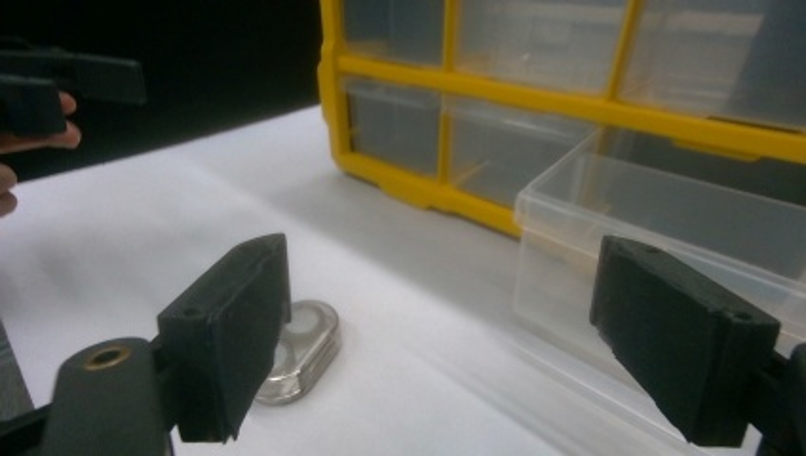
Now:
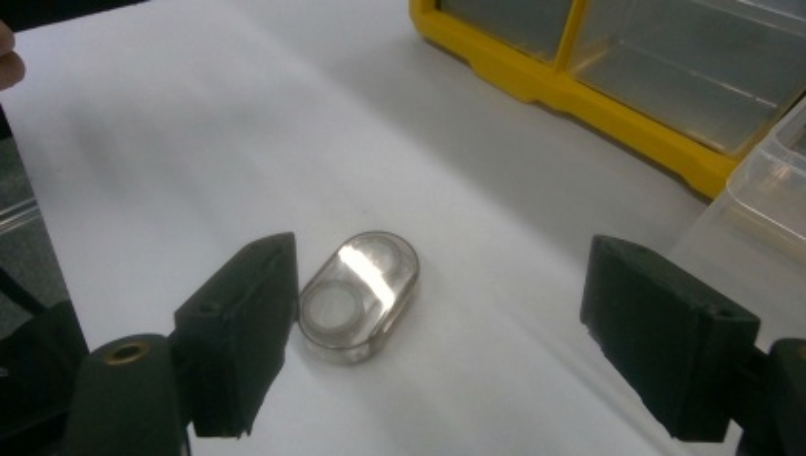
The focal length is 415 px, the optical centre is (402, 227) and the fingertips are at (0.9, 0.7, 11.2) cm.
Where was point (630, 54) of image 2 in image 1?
[495, 170]
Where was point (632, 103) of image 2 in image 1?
[499, 201]
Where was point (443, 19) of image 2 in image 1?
[357, 158]
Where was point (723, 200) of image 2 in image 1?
[524, 234]
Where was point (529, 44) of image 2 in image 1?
[420, 169]
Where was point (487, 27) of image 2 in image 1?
[389, 160]
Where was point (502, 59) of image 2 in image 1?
[402, 180]
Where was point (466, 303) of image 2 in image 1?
[381, 349]
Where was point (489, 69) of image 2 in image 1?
[394, 188]
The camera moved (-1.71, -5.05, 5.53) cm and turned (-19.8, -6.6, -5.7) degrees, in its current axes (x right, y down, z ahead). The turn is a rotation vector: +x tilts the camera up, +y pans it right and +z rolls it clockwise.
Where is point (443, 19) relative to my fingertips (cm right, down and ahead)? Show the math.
In image 1: (357, 158)
Lens distortion: small
With the camera's turn undone = (357, 158) rotated by (19.8, 6.6, 5.7) degrees = (418, -7)
Parallax in y = -7 - 19 = -26 px
Pixels from centre = -7 - 227 = -234 px
Depth = (focal length * move down - pixels from centre * move ahead) / parallax = (415 * (-5.05) - (-234) * 5.53) / (-26) = (-2095.75 - (-1294.02)) / (-26) = -801.73 / (-26) = 30.8 cm
Right of the camera ~ 3.2 cm
Down from the camera ~ -15.6 cm
From the fingertips = (right, down, depth) - fingertips = (3.2, -15.6, 30.8) - (0.9, 0.7, 11.2) = (2.3, -16.3, 19.6) cm
Would closing now pinch that exact spot? no
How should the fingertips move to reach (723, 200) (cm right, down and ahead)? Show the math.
In image 1: (524, 234)
Lens distortion: small
With the camera's turn undone = (524, 234) rotated by (19.8, 6.6, 5.7) degrees = (593, 99)
Parallax in x = 593 - 723 = -130 px
Pixels from centre = 593 - 402 = 191 px
Depth = (focal length * move right - pixels from centre * move ahead) / parallax = (415 * (-1.71) - 191 * 5.53) / (-130) = (-709.65 - 1056.23) / (-130) = -1765.88 / (-130) = 13.6 cm
Right of the camera = (x - centre x) * depth / focal length = (723 - 402) * 13.6 / 415 = 10.5 cm
Down from the camera = (y - centre y) * depth / focal length = (200 - 227) * 13.6 / 415 = -0.9 cm
From the fingertips = (right, down, depth) - fingertips = (10.5, -0.9, 13.6) - (0.9, 0.7, 11.2) = (9.6, -1.6, 2.4) cm
Would closing now pinch that exact spot? no
